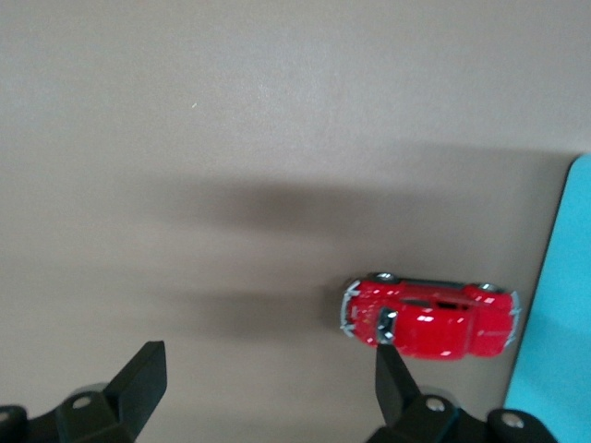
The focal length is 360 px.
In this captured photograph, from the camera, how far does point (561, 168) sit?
0.23m

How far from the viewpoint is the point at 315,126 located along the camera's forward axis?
228mm

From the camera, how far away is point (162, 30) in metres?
0.22

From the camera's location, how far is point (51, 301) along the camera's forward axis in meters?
0.26

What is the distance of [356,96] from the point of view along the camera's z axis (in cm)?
22.4

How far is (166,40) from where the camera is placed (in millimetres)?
220

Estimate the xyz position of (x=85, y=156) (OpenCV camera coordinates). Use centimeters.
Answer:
(-14.1, -4.4, 23.5)

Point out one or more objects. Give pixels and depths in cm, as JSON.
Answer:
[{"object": "red beetle toy", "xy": [429, 318], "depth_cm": 21.4}]

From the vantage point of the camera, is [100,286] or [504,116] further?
[100,286]

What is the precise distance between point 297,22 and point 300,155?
8.0 centimetres

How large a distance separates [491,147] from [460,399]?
182 mm

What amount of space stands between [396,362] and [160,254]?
7.03 inches

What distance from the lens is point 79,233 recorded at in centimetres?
24.5

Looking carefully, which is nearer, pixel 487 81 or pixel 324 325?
pixel 487 81

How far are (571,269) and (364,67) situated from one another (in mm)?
172

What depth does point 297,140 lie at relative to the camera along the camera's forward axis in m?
0.23

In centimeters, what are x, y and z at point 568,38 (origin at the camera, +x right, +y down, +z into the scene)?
(16.3, -11.2, 21.4)

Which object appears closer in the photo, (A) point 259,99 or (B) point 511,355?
(A) point 259,99
